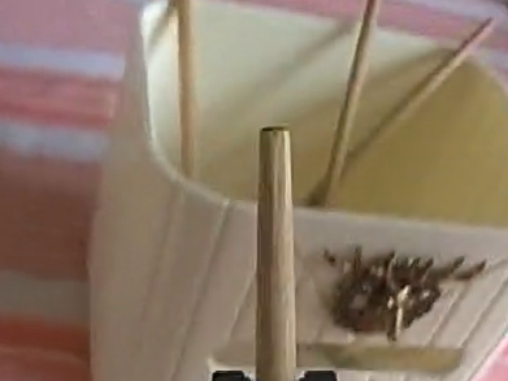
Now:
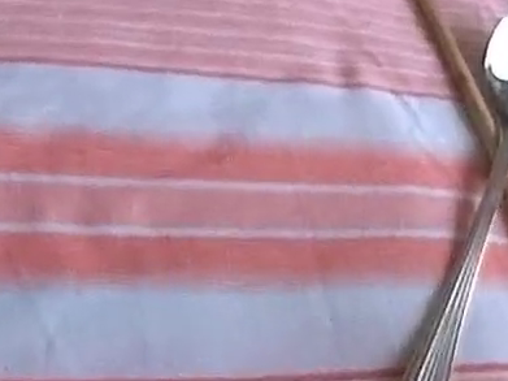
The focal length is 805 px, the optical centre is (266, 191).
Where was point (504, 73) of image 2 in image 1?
out of view
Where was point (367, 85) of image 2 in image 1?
out of view
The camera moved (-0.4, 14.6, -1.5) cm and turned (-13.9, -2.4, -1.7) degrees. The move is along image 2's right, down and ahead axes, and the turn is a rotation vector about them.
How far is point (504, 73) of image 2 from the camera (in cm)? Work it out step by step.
Same point in image 1: out of view, so can't triangulate
Estimated depth ≈ 30.1 cm
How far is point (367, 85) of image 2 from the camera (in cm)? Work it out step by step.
Same point in image 1: out of view, so can't triangulate
Estimated depth ≈ 28.9 cm
